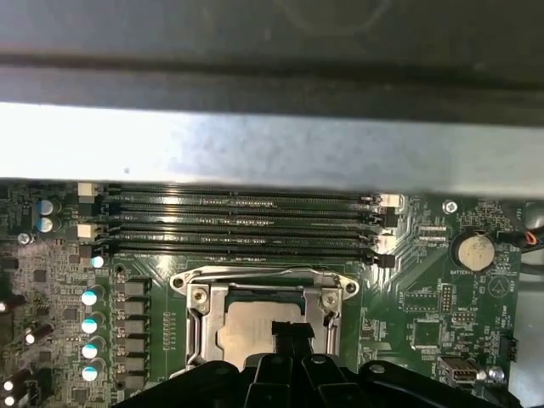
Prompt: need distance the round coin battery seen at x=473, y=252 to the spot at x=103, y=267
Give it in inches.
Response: 8.0 inches

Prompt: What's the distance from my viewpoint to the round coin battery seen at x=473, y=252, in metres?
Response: 0.182 metres

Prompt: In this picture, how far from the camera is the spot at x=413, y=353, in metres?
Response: 0.192 metres

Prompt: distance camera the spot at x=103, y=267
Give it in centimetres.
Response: 18.4 centimetres

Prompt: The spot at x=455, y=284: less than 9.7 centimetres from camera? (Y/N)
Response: N

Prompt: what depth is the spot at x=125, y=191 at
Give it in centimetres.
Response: 17.5 centimetres

